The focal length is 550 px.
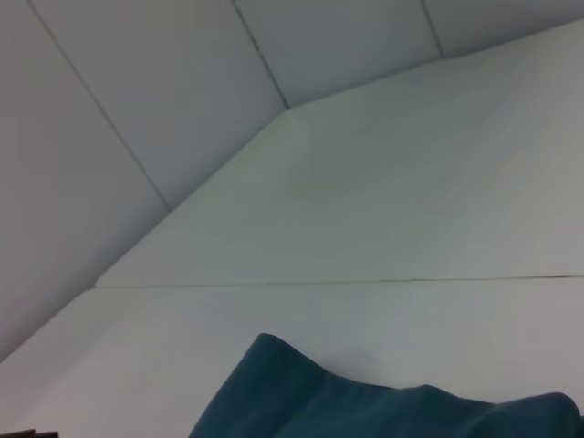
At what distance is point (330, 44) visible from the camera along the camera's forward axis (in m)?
1.083

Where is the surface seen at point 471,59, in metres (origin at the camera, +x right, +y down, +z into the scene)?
(0.280, -0.259, 0.897)

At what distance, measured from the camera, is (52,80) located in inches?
35.41

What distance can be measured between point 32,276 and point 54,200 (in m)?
0.124

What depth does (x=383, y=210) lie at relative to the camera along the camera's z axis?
60.4cm

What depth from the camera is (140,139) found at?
1010 mm

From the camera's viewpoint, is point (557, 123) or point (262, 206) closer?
point (557, 123)

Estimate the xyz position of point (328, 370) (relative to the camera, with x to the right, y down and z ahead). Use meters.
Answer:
(0.024, 0.116, 0.427)

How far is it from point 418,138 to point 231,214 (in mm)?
301

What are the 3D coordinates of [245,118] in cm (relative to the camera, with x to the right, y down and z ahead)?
(-11.2, -22.0, 118.4)

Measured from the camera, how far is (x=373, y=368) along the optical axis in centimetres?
40.5

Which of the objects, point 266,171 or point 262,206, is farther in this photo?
point 266,171

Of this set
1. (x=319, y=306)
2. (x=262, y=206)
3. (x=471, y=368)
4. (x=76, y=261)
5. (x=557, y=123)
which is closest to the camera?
(x=471, y=368)

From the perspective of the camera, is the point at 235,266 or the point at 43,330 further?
the point at 43,330

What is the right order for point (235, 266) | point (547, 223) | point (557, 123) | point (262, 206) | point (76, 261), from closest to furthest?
1. point (547, 223)
2. point (557, 123)
3. point (235, 266)
4. point (262, 206)
5. point (76, 261)

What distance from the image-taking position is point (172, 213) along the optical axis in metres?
1.004

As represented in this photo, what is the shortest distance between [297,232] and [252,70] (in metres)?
0.637

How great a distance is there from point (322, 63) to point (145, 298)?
2.063ft

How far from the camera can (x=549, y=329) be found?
1.170ft

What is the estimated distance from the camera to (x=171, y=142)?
105.6 centimetres

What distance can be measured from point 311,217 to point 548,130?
279 mm

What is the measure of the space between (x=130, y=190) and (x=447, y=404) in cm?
78.9

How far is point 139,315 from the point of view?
2.294ft
